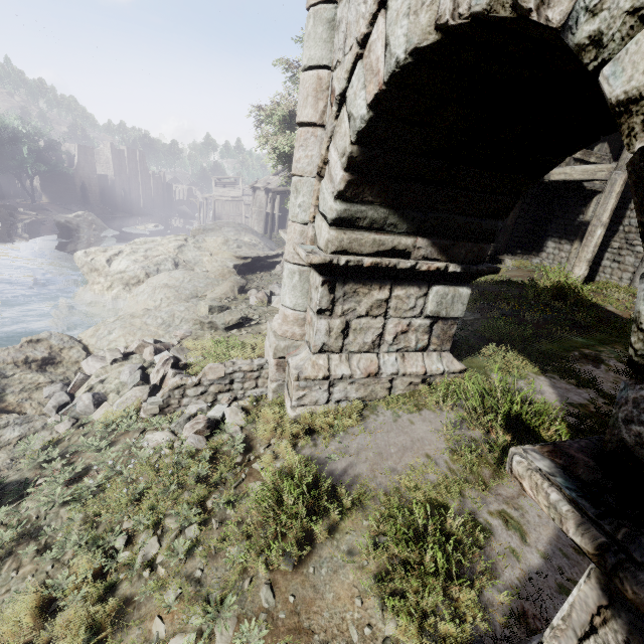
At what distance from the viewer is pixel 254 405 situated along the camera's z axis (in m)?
5.67

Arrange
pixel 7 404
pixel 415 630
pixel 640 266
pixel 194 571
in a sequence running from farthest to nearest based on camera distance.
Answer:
pixel 640 266 > pixel 7 404 > pixel 194 571 > pixel 415 630

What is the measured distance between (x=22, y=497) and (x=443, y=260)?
6.72 m

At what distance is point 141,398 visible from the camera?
630cm

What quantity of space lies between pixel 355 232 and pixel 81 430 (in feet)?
20.1

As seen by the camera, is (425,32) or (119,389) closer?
(425,32)

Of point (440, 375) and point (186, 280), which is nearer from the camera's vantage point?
point (440, 375)

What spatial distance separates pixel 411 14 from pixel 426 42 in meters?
0.30

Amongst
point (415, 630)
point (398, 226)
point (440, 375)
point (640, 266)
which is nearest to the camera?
point (415, 630)

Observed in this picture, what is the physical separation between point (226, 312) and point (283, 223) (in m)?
37.9

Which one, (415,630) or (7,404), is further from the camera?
(7,404)

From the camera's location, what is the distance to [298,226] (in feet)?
15.7

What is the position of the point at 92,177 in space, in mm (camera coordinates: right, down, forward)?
(-41594, -26121, 58250)

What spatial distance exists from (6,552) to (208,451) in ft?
7.56

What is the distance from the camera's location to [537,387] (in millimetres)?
5125

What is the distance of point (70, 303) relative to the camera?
14.2 m

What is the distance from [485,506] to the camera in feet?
11.3

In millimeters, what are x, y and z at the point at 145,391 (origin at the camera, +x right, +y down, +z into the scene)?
(-3543, 1403, 6461)

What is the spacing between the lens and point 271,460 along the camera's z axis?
428 centimetres

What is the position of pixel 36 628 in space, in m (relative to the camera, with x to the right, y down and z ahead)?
(-2.64, 2.83, 2.97)

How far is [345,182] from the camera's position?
368cm

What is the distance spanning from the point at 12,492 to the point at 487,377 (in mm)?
7270

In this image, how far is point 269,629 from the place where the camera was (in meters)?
2.64
